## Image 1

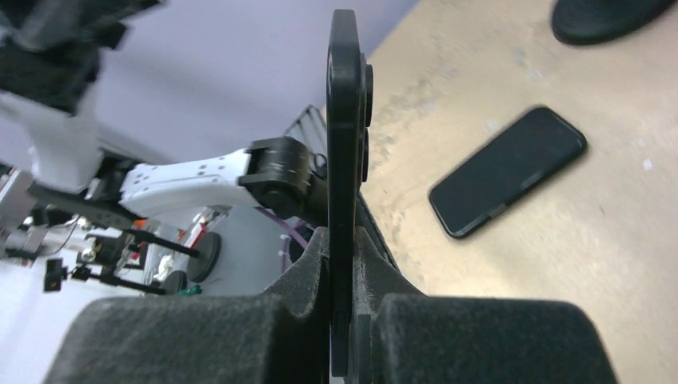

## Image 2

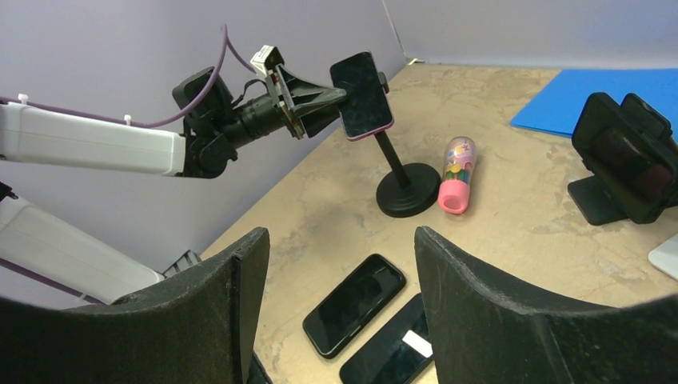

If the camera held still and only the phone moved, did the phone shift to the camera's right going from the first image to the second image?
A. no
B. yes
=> A.
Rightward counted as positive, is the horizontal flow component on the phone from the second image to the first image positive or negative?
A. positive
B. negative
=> A.
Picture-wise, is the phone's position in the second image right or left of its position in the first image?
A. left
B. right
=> A.
